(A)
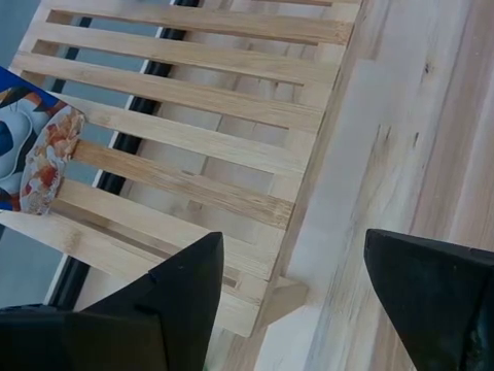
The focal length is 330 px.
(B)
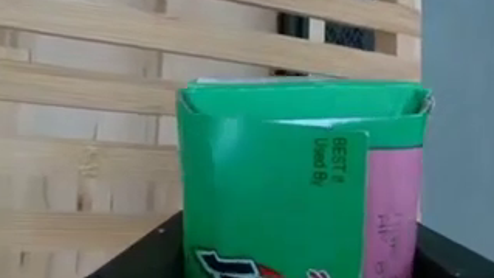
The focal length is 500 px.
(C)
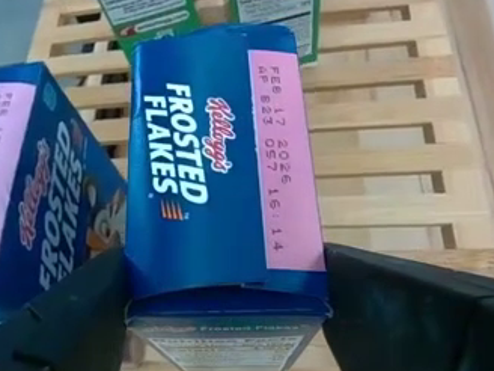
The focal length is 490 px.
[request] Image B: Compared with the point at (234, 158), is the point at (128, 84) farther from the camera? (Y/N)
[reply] Y
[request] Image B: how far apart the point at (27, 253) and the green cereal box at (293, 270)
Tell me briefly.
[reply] Approximately 5.5 in.
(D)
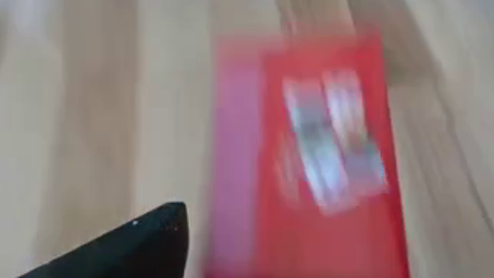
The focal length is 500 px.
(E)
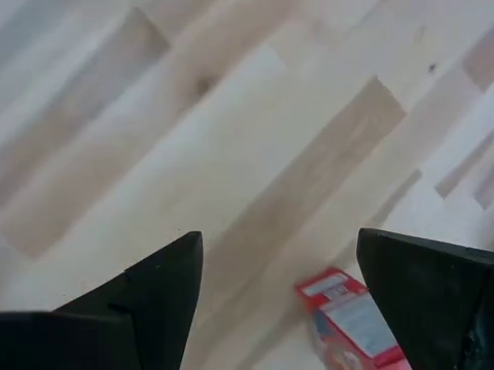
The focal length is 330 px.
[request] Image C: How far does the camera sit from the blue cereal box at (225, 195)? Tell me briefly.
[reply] Approximately 3.9 in.
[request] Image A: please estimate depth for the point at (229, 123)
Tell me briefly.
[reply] Its depth is about 15.8 in.
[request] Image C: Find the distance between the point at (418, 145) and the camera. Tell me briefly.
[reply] I'd estimate 10.2 in.
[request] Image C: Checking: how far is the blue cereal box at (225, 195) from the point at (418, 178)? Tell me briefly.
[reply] I'd say 6.8 in.
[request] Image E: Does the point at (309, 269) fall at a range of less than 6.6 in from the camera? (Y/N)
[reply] N
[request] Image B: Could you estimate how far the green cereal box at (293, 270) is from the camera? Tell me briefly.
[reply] 3.1 in from the camera.
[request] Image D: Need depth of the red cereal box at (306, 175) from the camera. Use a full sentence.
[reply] The camera is 3.9 in from the red cereal box at (306, 175).
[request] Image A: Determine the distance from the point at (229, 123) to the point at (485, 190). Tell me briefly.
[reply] I get 10.8 in.
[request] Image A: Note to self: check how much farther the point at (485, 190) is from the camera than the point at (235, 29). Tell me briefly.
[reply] Just about 3.4 in.
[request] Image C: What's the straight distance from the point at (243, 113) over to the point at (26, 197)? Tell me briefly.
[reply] Best guess: 2.4 in.
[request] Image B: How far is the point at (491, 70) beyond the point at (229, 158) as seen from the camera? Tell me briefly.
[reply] By about 61.0 in.
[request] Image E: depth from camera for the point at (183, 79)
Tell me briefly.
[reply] Close to 10.9 in.
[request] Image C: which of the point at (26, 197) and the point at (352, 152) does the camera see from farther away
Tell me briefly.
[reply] It would be the point at (352, 152).
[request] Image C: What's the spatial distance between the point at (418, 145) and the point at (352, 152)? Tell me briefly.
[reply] About 1.2 in apart.
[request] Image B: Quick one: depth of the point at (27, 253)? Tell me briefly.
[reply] 7.2 in.
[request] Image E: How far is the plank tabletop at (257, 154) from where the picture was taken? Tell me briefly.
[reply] Maybe 11.6 in.
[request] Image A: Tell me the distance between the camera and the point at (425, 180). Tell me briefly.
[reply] Maybe 12.3 in.
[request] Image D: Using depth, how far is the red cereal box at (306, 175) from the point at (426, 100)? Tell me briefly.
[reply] 7.2 in
